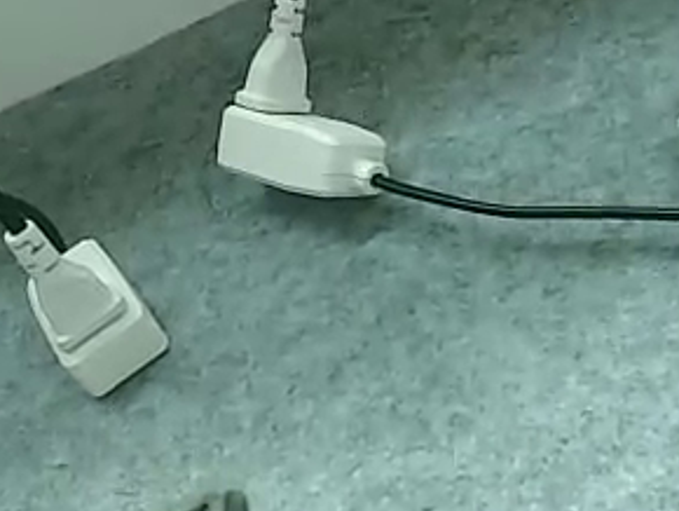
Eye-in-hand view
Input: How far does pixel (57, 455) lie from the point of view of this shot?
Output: 313 millimetres
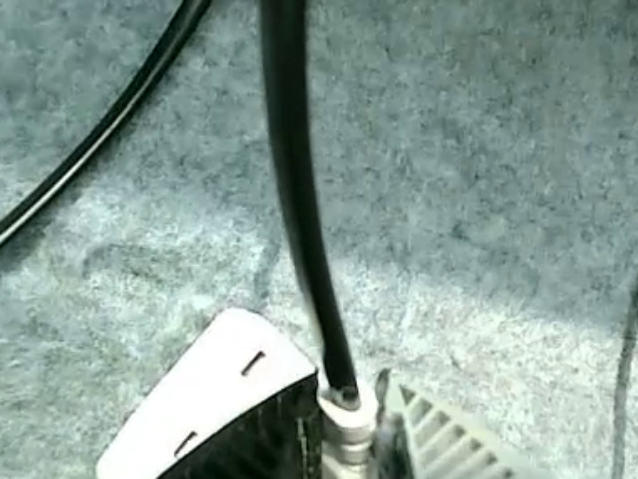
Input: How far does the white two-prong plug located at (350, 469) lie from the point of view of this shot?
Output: 119 millimetres
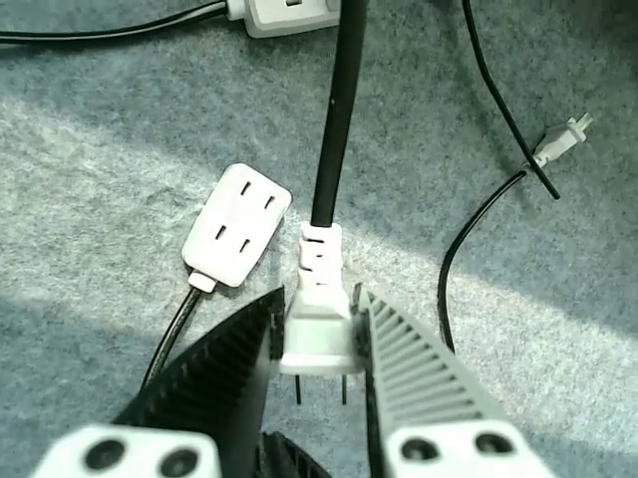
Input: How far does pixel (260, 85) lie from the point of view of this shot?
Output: 206 millimetres
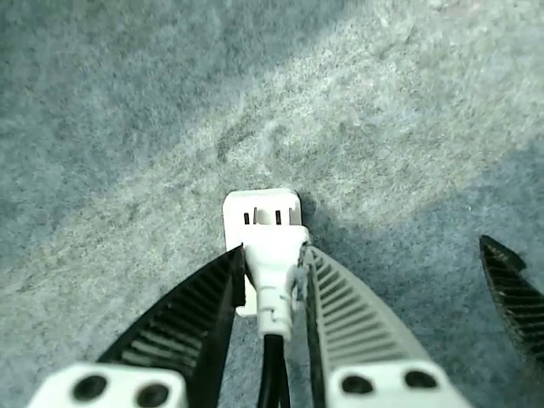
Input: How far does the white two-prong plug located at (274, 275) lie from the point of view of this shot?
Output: 126 millimetres
